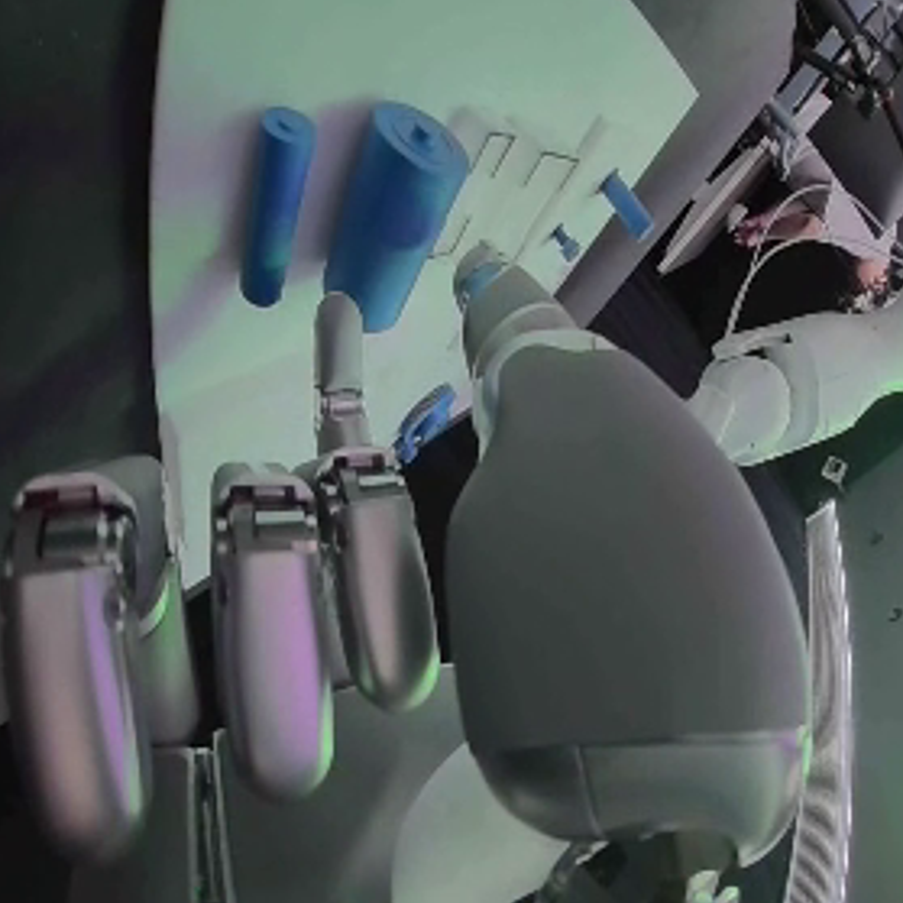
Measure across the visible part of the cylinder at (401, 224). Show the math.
Real size ≈ 3.0 cm
Edges: (344, 204), (436, 236)
Size in the image = √((436 − 344)² + (236 − 204)²) = 97 px
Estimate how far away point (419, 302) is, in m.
0.237
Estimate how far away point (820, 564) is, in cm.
203.6
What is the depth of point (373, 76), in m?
0.111
